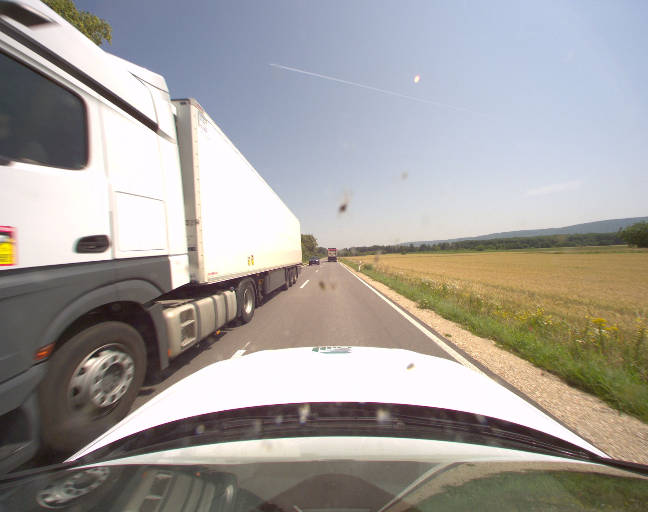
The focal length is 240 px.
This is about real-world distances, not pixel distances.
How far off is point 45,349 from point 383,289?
33.9ft

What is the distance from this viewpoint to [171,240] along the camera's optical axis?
10.2ft

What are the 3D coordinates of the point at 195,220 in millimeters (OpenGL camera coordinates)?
(-2047, 512, -3729)

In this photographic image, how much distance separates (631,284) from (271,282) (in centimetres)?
1479

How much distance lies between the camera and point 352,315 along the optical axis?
631cm

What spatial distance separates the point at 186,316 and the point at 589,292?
479 inches

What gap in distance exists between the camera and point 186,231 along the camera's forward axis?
3435mm

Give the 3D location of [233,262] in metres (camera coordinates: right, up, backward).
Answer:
(-1.94, -0.17, -4.94)

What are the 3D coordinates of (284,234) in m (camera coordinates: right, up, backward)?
(-1.96, 0.88, -10.81)

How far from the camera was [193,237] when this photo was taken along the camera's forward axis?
12.0 ft

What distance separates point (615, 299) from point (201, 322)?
10907 millimetres

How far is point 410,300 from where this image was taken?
853cm

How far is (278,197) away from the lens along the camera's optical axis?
32.8 ft

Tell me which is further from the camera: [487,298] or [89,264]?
[487,298]

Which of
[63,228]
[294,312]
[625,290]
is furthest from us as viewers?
[625,290]

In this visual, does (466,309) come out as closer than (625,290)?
Yes

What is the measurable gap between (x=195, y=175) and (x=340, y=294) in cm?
692

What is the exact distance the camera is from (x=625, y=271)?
15011 millimetres

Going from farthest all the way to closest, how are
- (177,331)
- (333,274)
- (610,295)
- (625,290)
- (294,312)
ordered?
(333,274), (625,290), (610,295), (294,312), (177,331)

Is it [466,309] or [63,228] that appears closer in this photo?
[63,228]

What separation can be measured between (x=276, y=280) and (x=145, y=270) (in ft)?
20.7

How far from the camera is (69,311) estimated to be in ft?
6.83

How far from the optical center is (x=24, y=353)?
6.54 ft
